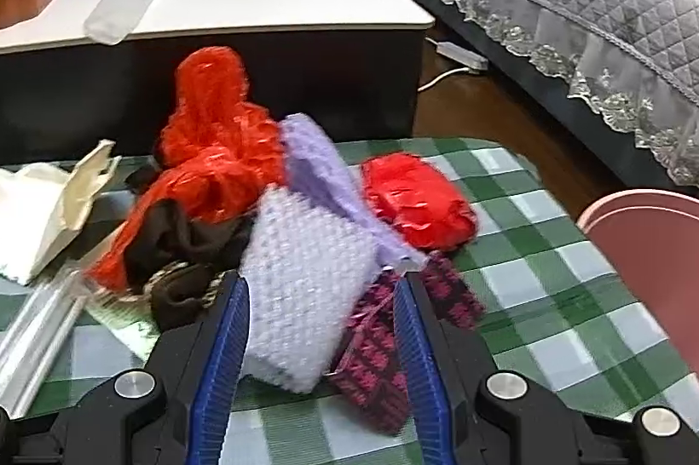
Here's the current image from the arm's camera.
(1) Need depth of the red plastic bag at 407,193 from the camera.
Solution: 11.7 in.
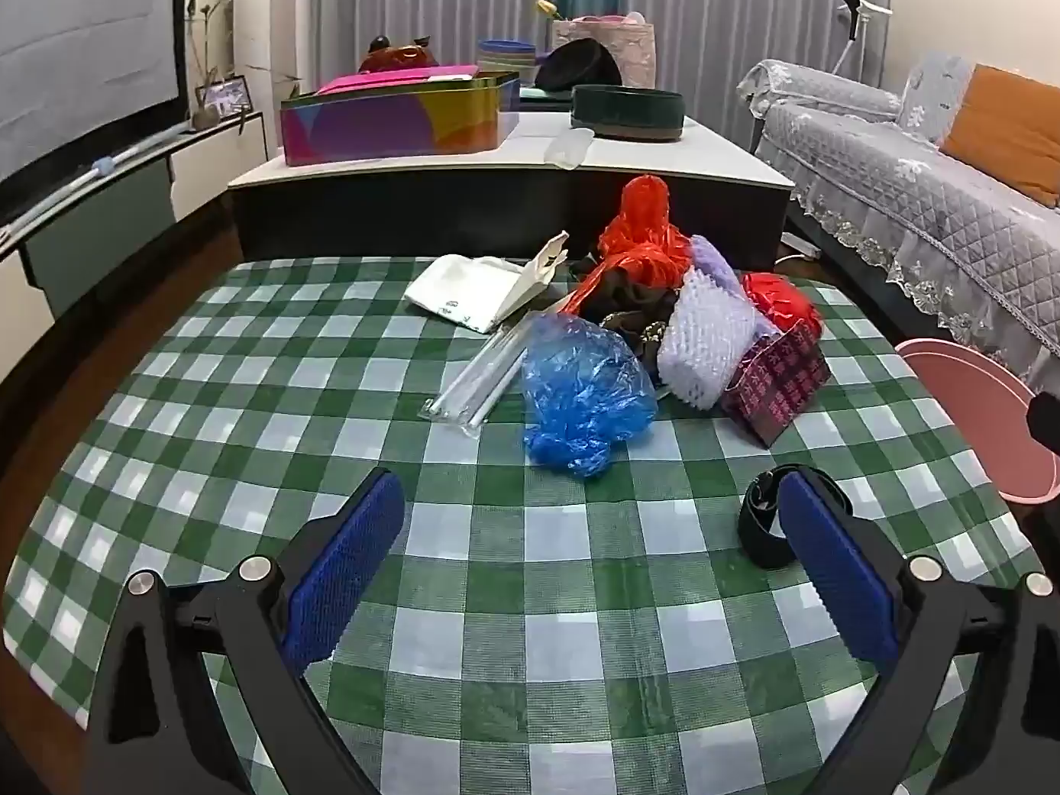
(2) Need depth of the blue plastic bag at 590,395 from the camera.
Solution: 9.8 in.
